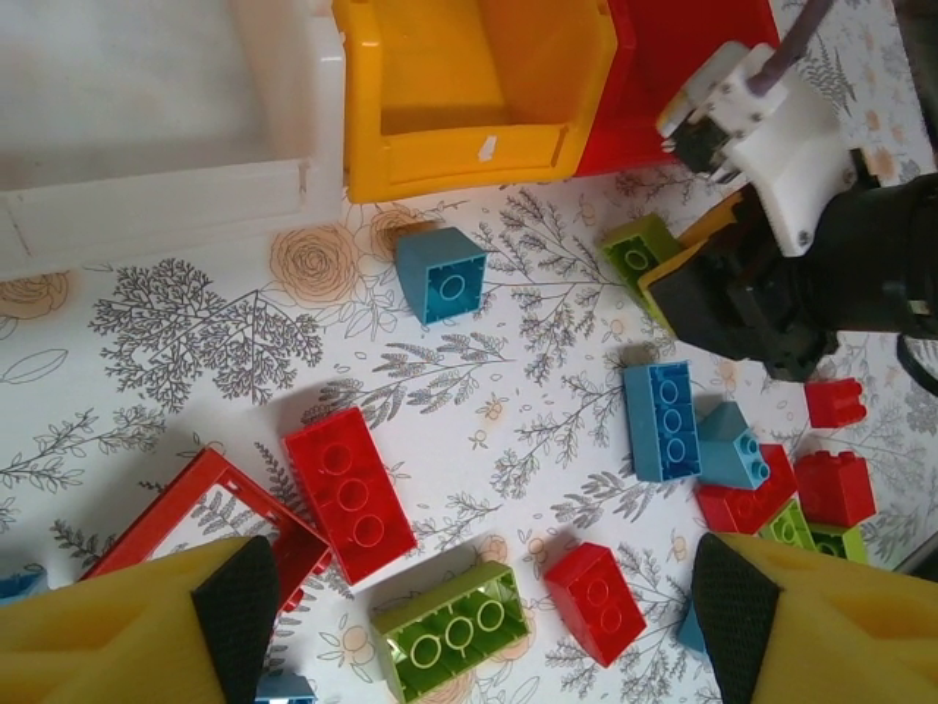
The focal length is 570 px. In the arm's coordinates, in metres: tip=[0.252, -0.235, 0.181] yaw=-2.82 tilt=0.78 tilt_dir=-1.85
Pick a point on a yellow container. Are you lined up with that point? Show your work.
Yellow container: pixel (469, 88)
Going straight down, the gripper lands at: (301, 499)
Error right in the picture ≈ 0.081 m
Error up in the picture ≈ 0.205 m
Picture right, in the arm's axes = (cos(yaw), sin(yaw)) = (cos(-2.82), sin(-2.82)) = (-0.949, -0.316)
Picture up, in the arm's axes = (-sin(yaw), cos(yaw)) = (0.316, -0.949)
Move = error right × picture right + error up × picture up = 0.081 × (-0.949, -0.316) + 0.205 × (0.316, -0.949) = (-0.012, -0.220) m
Target = tip + move = (0.252, -0.235) + (-0.012, -0.220) = (0.240, -0.455) m
Length of the move = √((-0.012)² + (-0.220)²) = 0.220 m
Lined up (within 0.02 m)? 0.220 ≥ 0.02, so no
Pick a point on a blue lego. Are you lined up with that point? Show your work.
Blue lego: pixel (441, 273)
Going straight down, the gripper lands at: (301, 499)
Error right in the picture ≈ 0.058 m
Error up in the picture ≈ 0.097 m
Picture right, in the arm's axes = (cos(yaw), sin(yaw)) = (cos(-2.82), sin(-2.82)) = (-0.949, -0.316)
Picture up, in the arm's axes = (-sin(yaw), cos(yaw)) = (0.316, -0.949)
Move = error right × picture right + error up × picture up = 0.058 × (-0.949, -0.316) + 0.097 × (0.316, -0.949) = (-0.024, -0.110) m
Target = tip + move = (0.252, -0.235) + (-0.024, -0.110) = (0.228, -0.345) m
Length of the move = √((-0.024)² + (-0.110)²) = 0.113 m
Lined up (within 0.02 m)? 0.113 ≥ 0.02, so no
